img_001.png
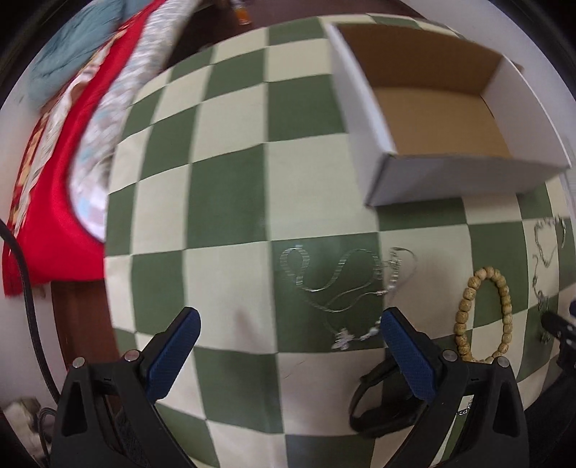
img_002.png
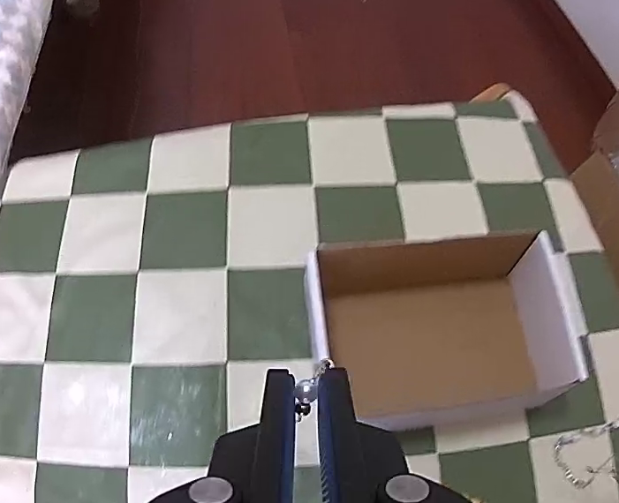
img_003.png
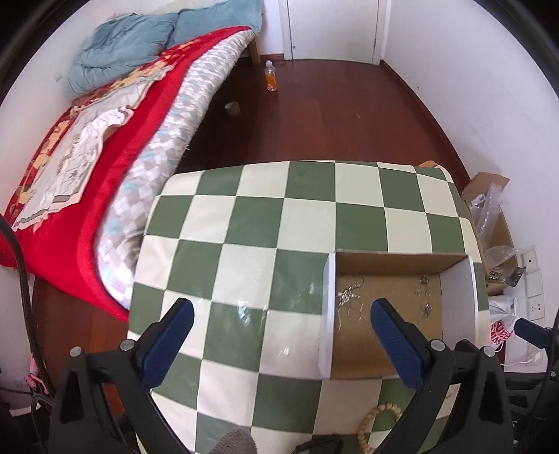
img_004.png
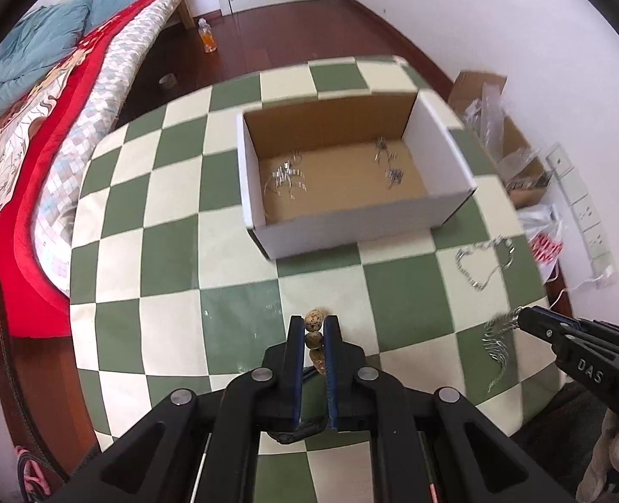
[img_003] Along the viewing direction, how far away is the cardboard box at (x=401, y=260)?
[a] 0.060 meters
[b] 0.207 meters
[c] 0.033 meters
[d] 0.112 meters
[b] 0.207 meters
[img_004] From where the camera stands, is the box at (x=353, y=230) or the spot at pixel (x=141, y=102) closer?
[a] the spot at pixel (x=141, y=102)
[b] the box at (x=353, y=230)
[b] the box at (x=353, y=230)
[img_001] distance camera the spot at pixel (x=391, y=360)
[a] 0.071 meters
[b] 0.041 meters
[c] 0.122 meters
[c] 0.122 meters
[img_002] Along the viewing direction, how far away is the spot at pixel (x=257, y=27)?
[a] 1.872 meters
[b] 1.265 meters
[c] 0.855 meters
[b] 1.265 meters
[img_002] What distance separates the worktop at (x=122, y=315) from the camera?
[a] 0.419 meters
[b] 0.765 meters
[a] 0.419 meters
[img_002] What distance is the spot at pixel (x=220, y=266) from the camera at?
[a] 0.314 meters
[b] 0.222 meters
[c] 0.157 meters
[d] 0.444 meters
[d] 0.444 meters
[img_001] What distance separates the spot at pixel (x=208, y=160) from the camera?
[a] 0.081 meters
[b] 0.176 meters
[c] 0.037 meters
[b] 0.176 meters
